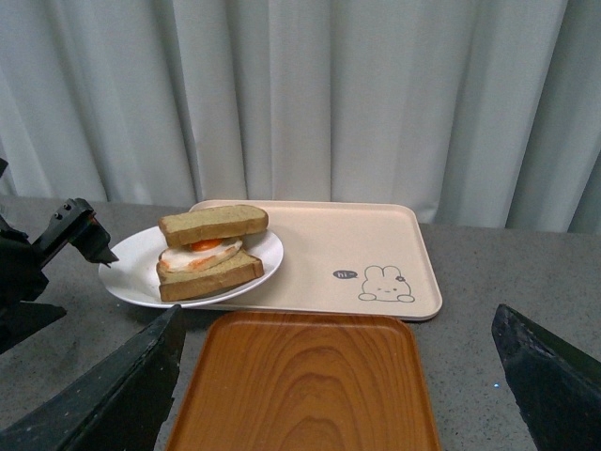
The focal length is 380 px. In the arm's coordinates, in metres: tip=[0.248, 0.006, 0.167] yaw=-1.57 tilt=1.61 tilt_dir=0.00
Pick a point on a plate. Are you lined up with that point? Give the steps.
Plate: at (132, 274)
Spot straight below the gripper: below the picture
Error right in the picture ≈ -0.232 m
Error up in the picture ≈ 0.319 m
Picture right, in the arm's axes = (cos(yaw), sin(yaw)) = (cos(-1.57), sin(-1.57)) = (0.001, -1.000)
Picture up, in the arm's axes = (-sin(yaw), cos(yaw)) = (1.000, 0.001)
Move = error right · picture right + error up · picture up = -0.232 · (0.001, -1.000) + 0.319 · (1.000, 0.001) = (0.319, 0.232) m
New position = tip + move = (0.248, 0.006) + (0.319, 0.232) = (0.567, 0.238) m
Length of the move = √(0.319² + 0.232²) = 0.394 m
Lined up (within 0.02 m)? 0.394 ≥ 0.02, so no
